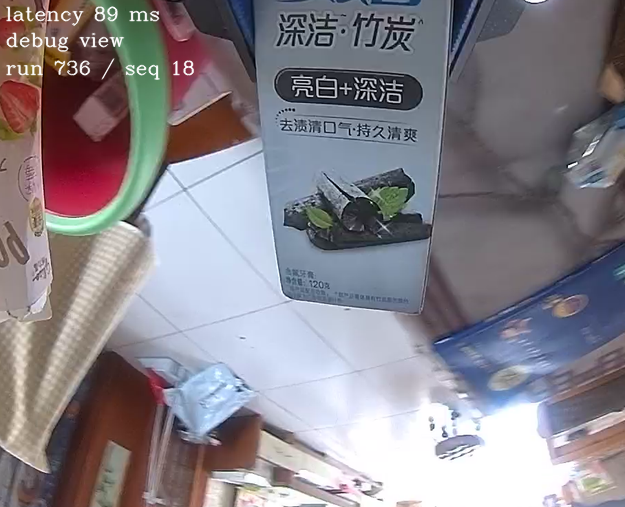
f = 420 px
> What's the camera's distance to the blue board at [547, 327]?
42.6 centimetres
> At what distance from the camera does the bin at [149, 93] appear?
22.4 centimetres
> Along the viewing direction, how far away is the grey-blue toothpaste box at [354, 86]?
9.2 centimetres
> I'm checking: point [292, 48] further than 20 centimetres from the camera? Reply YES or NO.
NO
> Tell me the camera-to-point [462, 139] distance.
28.4 centimetres
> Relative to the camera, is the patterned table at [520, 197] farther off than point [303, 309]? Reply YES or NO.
NO
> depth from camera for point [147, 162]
25.5 centimetres
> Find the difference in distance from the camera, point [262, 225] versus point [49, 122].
100.4 centimetres
